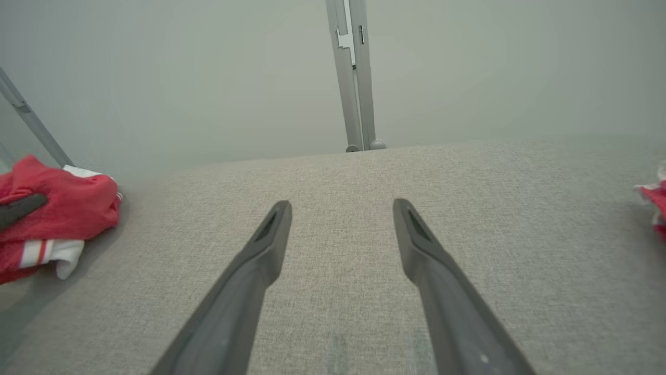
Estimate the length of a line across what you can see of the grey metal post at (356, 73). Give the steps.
Actual size ≈ 7.7 cm
Edges: (336, 76), (370, 72)
Size in the image = √((370 - 336)² + (76 - 72)²) = 34 px
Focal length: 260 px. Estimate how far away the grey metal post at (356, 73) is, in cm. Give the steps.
Distance from the camera = focal length × actual size / size in the image = 260 × 7.7 / 34 = 58.9 cm
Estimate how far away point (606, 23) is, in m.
0.445
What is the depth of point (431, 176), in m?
0.283
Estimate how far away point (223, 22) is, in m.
0.544
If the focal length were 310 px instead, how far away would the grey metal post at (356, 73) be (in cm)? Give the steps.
Distance from the camera = focal length × actual size / size in the image = 310 × 7.7 / 34 = 70.2 cm
